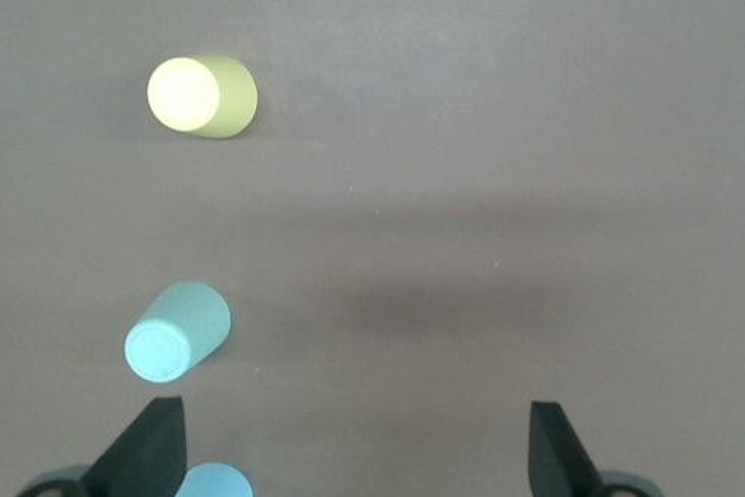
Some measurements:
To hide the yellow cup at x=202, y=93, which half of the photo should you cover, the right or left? left
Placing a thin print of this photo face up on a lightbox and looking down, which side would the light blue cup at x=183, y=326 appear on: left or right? left
